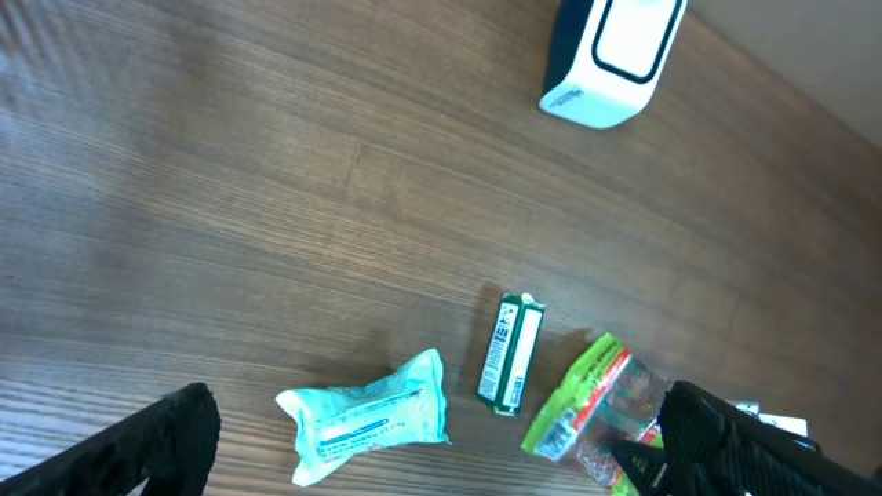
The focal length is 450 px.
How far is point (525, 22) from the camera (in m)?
0.415
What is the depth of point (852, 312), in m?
0.639
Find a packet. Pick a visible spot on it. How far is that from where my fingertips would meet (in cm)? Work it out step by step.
Where the fingertips would meet: pixel (438, 407), depth ≈ 9.5 cm
Packet: pixel (353, 420), depth ≈ 30.9 cm
Forward = object depth - fingertip depth = 30.9 - 9.5 = 21.4 cm
Right of the fingertips ≈ -6.1 cm
Down from the fingertips ≈ 8.5 cm
Distance = √(forward² + right² + down²) = √(21.4² + (-6.1)² + 8.5²) = 23.8 cm
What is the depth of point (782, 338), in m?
0.574
